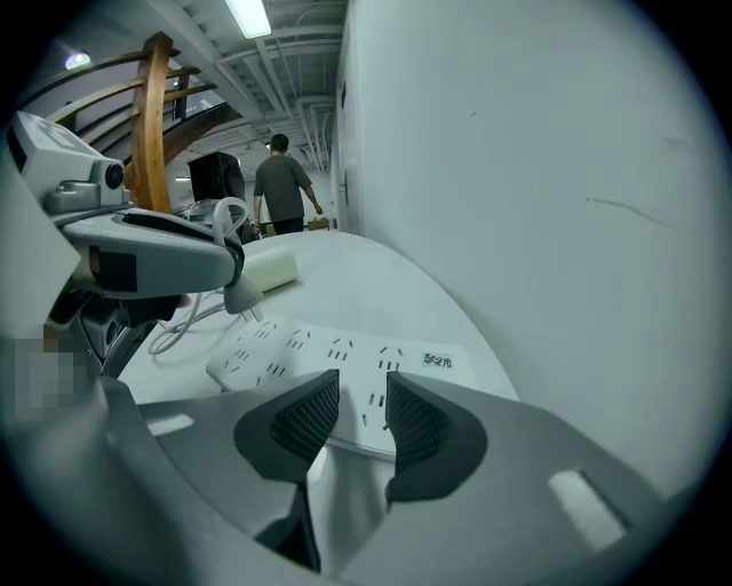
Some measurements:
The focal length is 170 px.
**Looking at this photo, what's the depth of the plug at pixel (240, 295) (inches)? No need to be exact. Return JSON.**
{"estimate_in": 4}

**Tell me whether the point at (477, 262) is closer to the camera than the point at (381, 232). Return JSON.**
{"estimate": true}

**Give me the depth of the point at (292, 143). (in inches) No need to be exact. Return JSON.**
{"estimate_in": 118}

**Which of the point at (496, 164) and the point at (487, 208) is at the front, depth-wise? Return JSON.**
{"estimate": "point at (496, 164)"}

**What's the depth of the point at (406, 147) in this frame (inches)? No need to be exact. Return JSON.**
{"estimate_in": 12}

